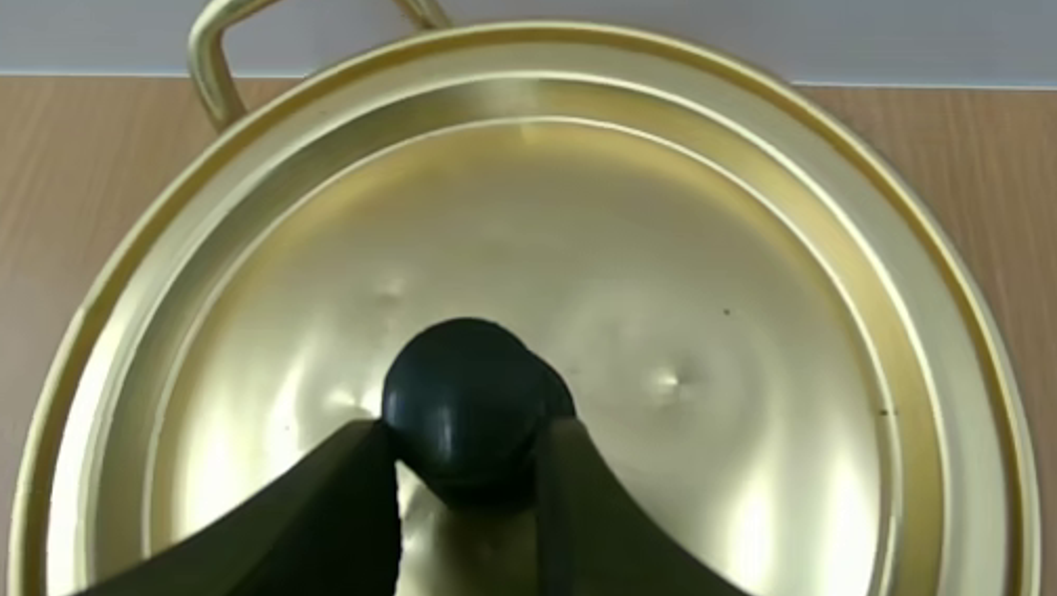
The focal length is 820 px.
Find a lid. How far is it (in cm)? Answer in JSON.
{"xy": [770, 334], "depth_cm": 14.1}
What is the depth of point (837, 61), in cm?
23.0
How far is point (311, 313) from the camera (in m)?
0.155
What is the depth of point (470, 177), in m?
0.159
